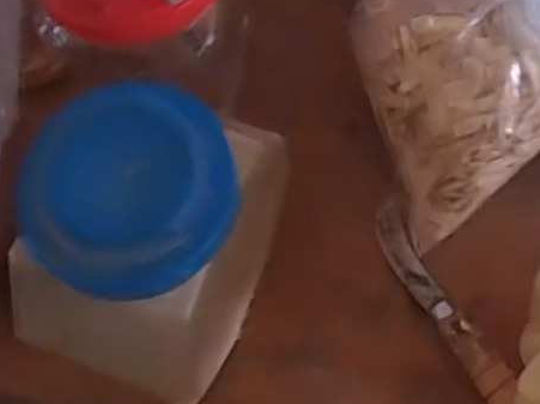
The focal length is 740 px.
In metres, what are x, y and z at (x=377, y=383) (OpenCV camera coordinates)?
(0.072, 0.120, 0.495)

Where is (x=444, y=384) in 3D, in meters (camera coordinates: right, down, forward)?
(0.115, 0.119, 0.488)

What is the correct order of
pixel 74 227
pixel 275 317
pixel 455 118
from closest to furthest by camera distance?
pixel 74 227
pixel 455 118
pixel 275 317

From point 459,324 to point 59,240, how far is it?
0.859 ft

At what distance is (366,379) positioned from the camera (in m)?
0.496

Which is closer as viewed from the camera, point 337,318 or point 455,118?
point 455,118

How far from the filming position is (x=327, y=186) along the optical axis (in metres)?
0.520

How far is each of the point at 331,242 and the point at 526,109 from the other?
0.159 m

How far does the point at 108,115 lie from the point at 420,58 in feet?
0.771

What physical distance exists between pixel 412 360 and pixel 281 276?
0.104 m

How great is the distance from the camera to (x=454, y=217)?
50.6 centimetres

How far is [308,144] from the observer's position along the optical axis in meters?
0.519

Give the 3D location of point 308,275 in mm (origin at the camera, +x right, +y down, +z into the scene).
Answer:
(27, 50, 512)

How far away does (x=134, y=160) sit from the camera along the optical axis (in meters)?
0.348

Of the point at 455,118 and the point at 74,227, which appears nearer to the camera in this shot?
the point at 74,227

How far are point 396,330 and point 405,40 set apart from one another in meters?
0.196

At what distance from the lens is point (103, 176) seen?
346 mm

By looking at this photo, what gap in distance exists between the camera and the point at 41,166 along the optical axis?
0.346 meters

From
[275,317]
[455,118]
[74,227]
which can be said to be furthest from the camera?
[275,317]

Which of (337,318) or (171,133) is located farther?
(337,318)

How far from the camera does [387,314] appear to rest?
0.504 meters

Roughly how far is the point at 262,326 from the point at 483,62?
22.8cm

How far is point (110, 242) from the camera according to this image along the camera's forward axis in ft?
1.122
